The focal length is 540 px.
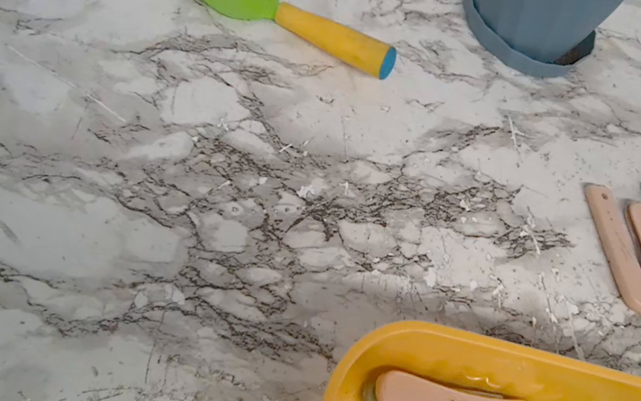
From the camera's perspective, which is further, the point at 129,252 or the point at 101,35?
the point at 101,35

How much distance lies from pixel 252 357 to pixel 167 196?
106 mm

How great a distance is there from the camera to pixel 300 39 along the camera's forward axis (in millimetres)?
422

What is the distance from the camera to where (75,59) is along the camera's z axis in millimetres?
372

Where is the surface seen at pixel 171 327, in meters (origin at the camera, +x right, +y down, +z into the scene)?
(-0.080, 0.065, 0.309)

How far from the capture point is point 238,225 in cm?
34.3

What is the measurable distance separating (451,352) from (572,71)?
1.062 feet

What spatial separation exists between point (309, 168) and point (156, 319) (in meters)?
0.131

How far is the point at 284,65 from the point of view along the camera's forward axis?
0.407m

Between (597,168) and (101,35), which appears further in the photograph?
(597,168)

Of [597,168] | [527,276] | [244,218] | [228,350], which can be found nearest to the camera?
[228,350]

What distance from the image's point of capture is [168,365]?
0.986ft

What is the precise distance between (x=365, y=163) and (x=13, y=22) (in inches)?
9.90

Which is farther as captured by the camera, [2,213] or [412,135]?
[412,135]

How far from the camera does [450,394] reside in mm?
295

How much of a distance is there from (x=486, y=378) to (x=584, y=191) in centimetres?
20.0

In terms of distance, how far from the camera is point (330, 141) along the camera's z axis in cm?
38.5

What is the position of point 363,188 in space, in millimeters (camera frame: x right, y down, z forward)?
(32, -9, 373)

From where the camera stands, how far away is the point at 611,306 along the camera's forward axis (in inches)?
14.71

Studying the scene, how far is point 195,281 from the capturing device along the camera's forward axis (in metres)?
0.322

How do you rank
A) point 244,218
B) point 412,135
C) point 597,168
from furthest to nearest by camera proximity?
1. point 597,168
2. point 412,135
3. point 244,218

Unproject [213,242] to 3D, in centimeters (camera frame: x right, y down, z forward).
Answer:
(-6.2, 2.3, 33.5)

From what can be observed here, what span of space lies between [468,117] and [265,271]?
20.5cm
